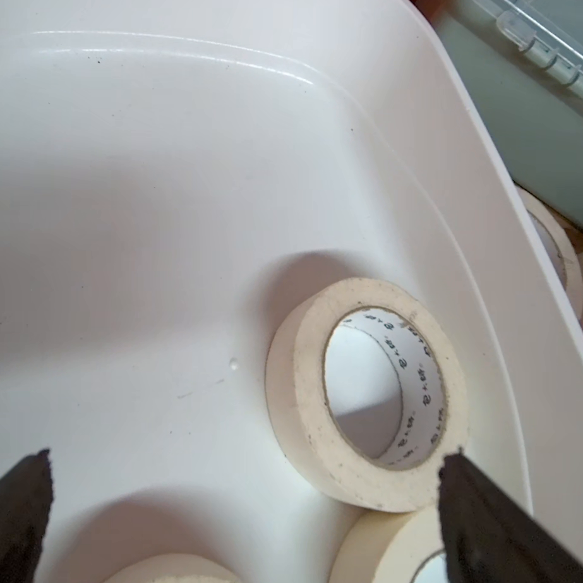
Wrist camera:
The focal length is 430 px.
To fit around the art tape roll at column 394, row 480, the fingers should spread 11.9 centimetres.
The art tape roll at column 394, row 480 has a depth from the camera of 21.5 centimetres.
